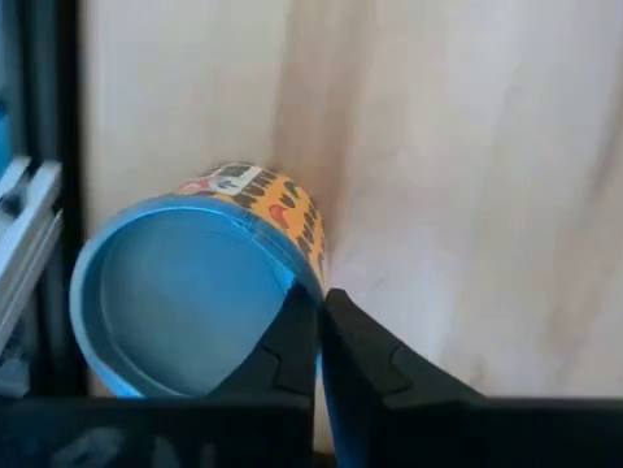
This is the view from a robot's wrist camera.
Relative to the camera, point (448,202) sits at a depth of 6in.
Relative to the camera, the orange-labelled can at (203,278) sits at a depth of 5in.
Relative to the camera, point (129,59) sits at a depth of 6in.
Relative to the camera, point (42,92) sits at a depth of 6in.
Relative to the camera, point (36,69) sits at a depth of 6in.
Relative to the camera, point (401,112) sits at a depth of 6in.
